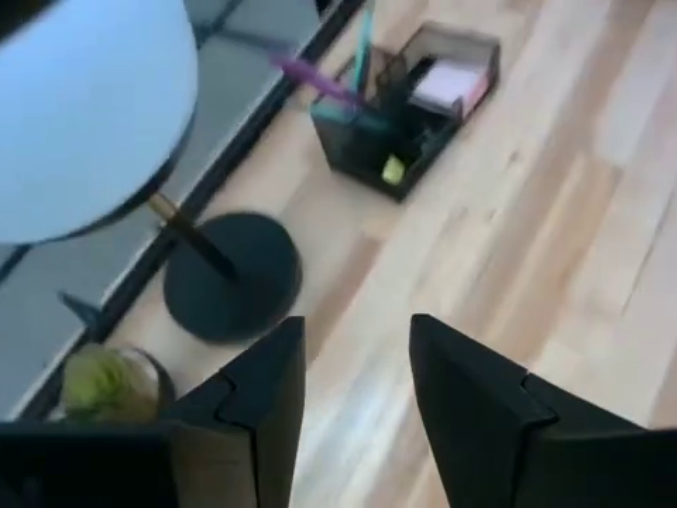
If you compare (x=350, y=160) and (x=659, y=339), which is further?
(x=350, y=160)

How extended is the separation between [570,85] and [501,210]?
0.183m

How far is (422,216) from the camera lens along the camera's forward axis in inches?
19.28

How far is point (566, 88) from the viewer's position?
52.4 cm

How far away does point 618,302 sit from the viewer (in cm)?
41.0

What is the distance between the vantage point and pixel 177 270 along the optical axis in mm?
491

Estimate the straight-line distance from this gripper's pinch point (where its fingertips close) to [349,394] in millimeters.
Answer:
331

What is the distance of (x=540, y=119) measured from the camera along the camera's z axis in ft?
1.683

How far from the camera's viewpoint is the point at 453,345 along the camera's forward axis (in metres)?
0.087

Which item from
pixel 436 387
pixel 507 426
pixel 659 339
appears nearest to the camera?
pixel 507 426

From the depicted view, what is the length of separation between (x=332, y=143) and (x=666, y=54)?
0.381 m

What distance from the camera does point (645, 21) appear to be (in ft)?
1.779

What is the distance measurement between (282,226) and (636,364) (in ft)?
1.136

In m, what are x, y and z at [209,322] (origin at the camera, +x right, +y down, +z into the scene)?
(-0.130, 0.069, 0.455)

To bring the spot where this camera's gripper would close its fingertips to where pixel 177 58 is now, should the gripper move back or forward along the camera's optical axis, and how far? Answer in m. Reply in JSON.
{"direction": "forward", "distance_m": 0.148}

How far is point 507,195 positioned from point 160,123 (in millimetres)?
357

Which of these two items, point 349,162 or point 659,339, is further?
point 349,162

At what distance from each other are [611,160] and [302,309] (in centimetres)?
34.9

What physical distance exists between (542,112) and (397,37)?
0.225 m

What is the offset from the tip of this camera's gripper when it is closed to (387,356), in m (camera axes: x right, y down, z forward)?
(0.040, 0.076, 0.321)

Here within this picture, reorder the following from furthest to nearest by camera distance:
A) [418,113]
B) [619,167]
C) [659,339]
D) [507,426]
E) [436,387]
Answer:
[418,113]
[619,167]
[659,339]
[436,387]
[507,426]

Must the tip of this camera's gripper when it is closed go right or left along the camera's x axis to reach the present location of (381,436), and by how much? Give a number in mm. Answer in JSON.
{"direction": "right", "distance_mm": 32}

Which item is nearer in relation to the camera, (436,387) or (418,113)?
(436,387)

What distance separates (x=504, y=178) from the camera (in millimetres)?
489

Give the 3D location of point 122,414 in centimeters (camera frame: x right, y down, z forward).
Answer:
(-18.1, 13.4, 37.2)

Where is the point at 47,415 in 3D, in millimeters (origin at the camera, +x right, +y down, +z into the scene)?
(-310, 172, 468)

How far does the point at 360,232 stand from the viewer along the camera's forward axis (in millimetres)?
496
